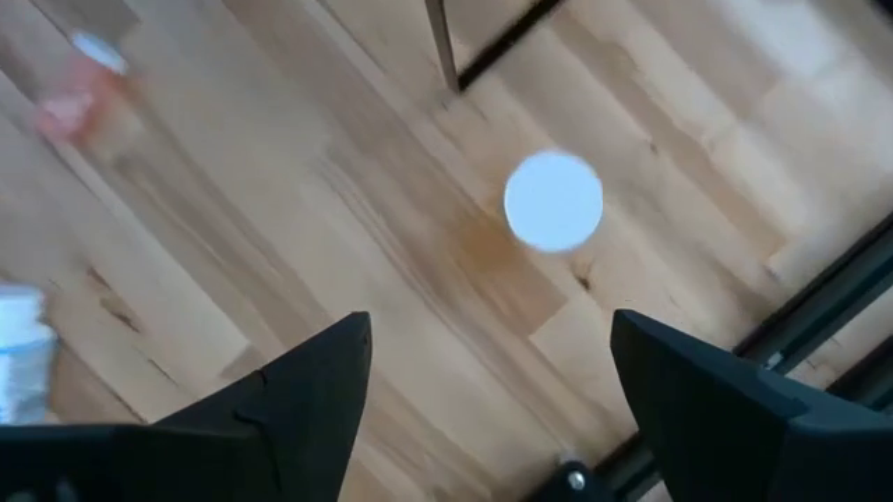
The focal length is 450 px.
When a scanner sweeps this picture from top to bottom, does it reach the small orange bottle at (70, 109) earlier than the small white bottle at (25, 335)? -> yes
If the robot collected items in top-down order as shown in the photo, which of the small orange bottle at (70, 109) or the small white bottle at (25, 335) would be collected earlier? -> the small orange bottle
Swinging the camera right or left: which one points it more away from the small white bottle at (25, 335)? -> right
